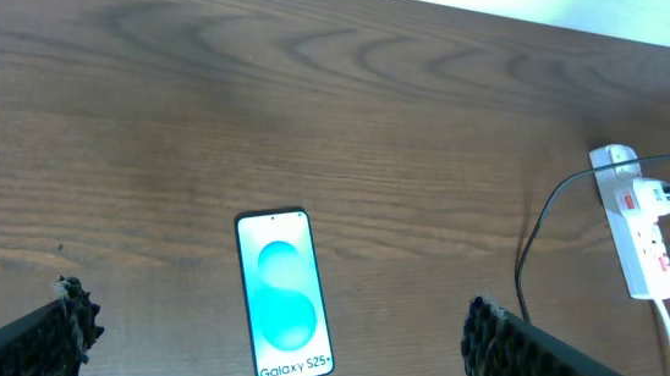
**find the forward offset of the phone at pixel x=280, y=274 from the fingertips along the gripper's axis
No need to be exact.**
23 centimetres.

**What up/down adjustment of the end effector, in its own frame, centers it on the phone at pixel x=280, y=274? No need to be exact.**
Down 17 centimetres.

